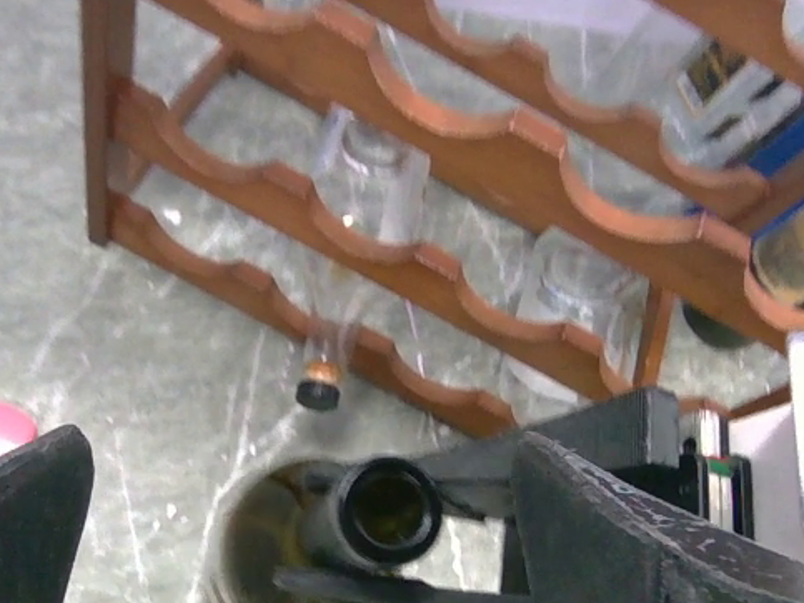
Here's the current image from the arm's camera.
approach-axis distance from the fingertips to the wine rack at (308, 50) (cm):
22
